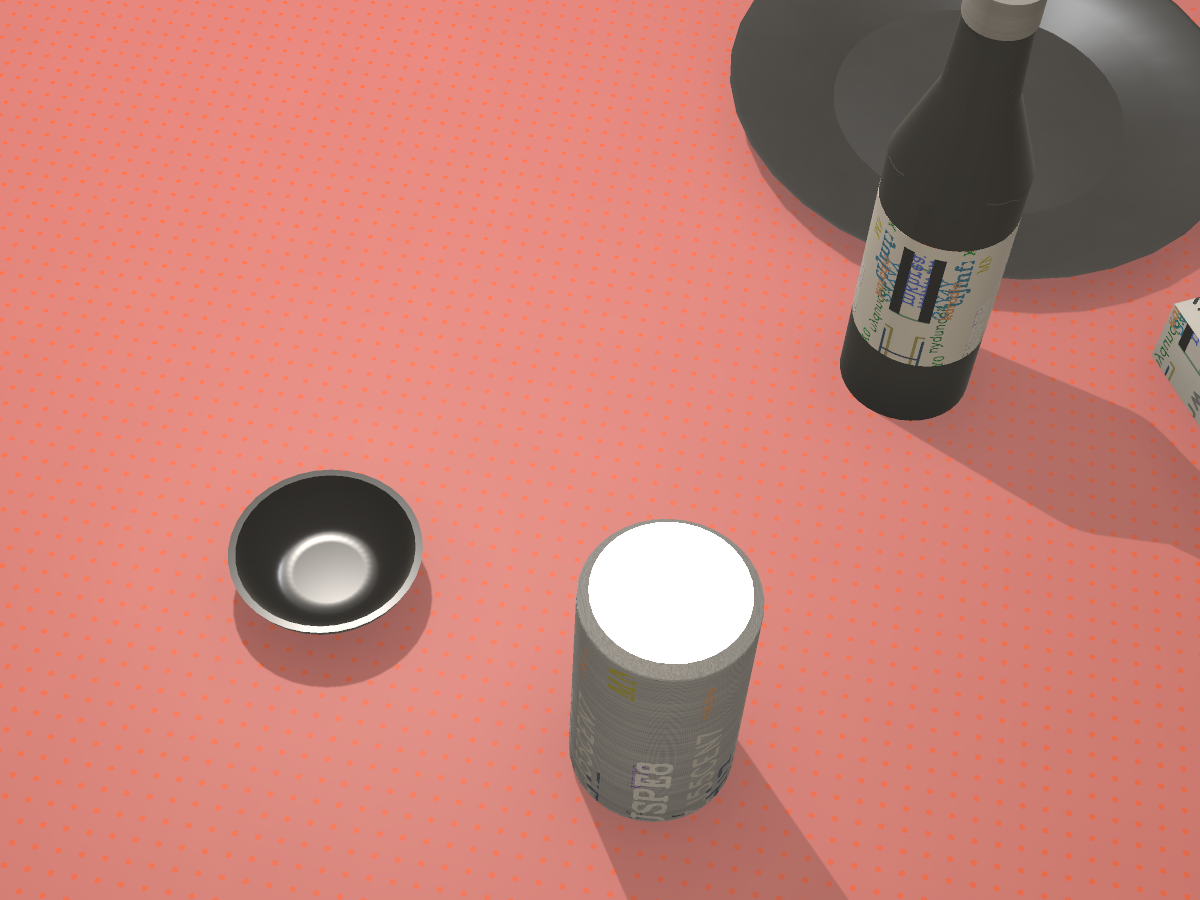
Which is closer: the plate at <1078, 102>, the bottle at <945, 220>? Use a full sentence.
Of the plate at <1078, 102> and the bottle at <945, 220>, the shallower in depth is the bottle.
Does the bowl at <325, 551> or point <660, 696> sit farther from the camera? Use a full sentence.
When the bowl at <325, 551> and point <660, 696> are compared by camera distance, the farther is the bowl at <325, 551>.
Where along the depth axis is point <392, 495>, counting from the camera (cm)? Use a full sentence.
Seen from the camera, point <392, 495> lies at a depth of 79.0 cm.
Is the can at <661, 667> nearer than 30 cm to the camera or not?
No
